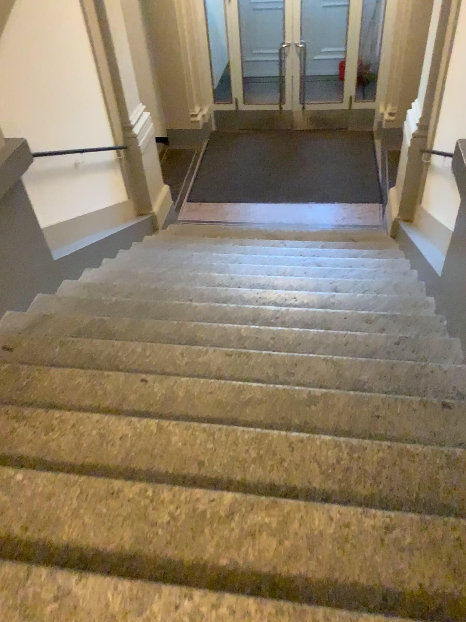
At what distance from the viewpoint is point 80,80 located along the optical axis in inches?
167

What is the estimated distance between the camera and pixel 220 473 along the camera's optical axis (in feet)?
5.79

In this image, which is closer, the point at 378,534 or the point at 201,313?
the point at 378,534

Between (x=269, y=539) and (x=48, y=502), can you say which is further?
(x=48, y=502)

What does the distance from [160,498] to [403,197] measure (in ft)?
13.2

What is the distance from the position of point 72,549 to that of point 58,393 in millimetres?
884

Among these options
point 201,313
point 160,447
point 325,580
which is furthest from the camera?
point 201,313

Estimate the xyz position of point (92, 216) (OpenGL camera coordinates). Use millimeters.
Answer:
(-1238, 780, -4555)

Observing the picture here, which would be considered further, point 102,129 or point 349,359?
point 102,129

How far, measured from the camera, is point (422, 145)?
4527 mm

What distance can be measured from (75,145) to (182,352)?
2.44m

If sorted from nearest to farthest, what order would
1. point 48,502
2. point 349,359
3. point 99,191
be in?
point 48,502 < point 349,359 < point 99,191

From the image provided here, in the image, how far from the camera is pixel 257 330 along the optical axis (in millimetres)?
2947

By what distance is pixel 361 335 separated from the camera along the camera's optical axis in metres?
2.91

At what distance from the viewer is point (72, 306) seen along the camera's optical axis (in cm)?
334

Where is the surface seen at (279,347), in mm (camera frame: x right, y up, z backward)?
(251, -229, -2738)

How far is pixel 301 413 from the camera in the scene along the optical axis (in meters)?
2.09

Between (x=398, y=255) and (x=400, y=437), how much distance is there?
9.68 ft

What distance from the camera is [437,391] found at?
89.0 inches

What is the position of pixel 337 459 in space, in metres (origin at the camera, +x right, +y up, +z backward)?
(0.36, -0.53, -1.77)

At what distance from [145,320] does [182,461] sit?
1371 mm

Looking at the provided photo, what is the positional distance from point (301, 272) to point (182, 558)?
2.96 metres

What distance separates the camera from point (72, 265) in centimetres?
406
